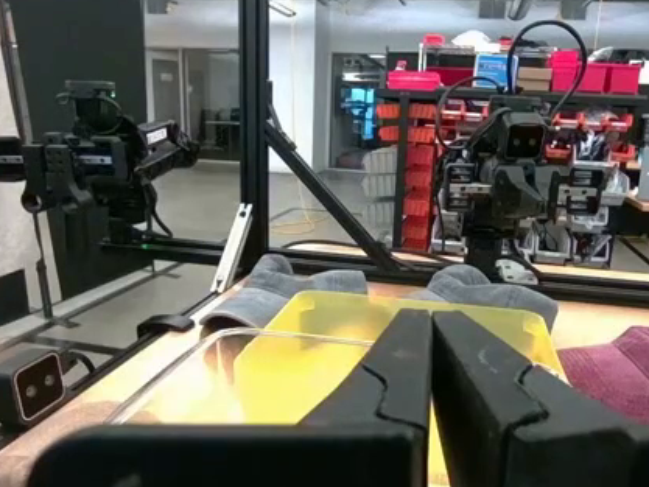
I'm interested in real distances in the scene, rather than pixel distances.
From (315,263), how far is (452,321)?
2.300 ft

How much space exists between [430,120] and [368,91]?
99.35 inches

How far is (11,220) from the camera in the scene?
238.7 cm

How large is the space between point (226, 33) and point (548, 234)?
388.0cm

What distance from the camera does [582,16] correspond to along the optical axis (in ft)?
13.77

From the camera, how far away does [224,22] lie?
4.86 metres

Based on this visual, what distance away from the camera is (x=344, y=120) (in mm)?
4946

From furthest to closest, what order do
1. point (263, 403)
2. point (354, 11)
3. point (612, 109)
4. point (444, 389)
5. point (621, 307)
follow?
point (354, 11), point (612, 109), point (621, 307), point (263, 403), point (444, 389)

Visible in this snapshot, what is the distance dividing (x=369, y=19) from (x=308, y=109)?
1.04 m

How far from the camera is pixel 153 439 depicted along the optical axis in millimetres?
36

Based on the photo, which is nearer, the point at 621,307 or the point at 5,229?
the point at 621,307

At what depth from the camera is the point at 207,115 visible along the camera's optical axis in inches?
197.92

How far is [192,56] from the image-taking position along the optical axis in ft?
16.29

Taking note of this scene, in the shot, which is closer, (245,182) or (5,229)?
(245,182)

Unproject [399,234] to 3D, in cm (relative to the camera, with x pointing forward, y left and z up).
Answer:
(262.0, -39.8, 5.0)

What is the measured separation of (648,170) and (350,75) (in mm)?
3422

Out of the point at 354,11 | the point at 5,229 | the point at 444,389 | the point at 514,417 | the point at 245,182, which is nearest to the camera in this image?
the point at 514,417

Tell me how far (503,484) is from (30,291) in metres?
2.82

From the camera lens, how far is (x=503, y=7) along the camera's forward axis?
4541 mm

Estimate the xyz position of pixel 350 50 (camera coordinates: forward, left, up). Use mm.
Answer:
(4847, -266, 1882)

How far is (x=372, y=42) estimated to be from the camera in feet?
15.76

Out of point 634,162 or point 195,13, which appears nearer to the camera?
point 634,162

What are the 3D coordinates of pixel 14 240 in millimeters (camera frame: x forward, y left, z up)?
(2399, 1378, 16)
